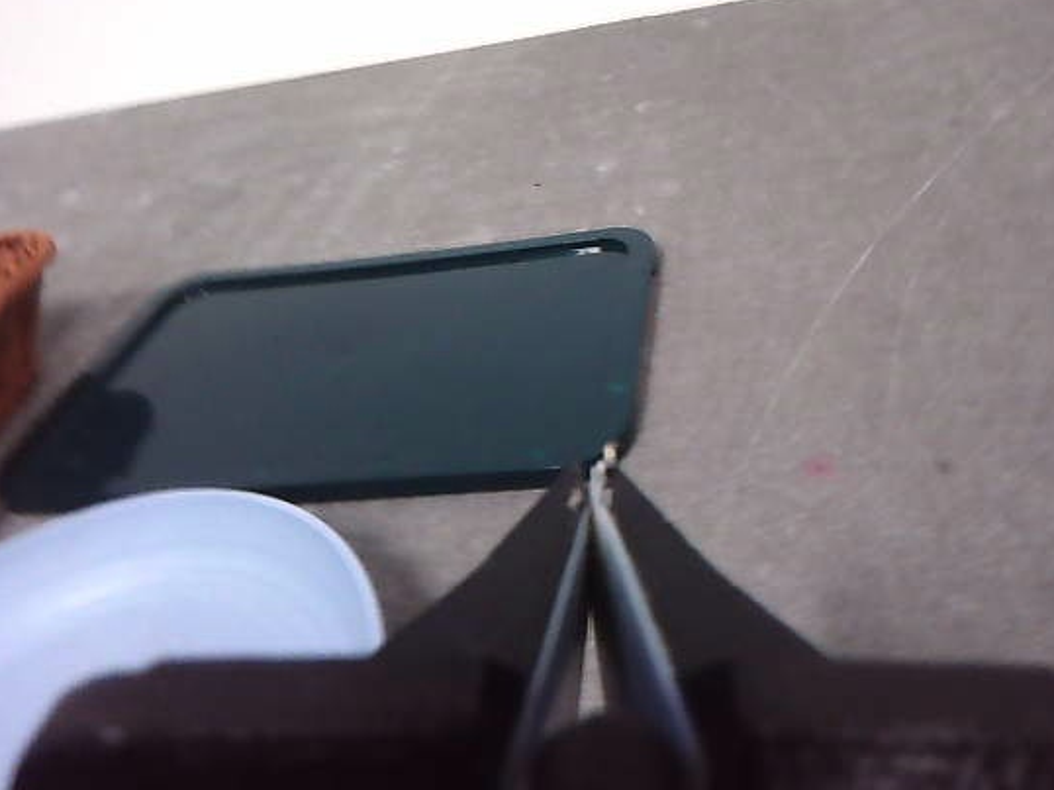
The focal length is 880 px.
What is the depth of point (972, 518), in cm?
25.7
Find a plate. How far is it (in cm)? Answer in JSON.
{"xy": [147, 587], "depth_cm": 30.1}
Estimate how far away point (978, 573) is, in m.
0.242
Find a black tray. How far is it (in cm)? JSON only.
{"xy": [361, 365], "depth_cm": 37.9}
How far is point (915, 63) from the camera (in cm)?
53.4
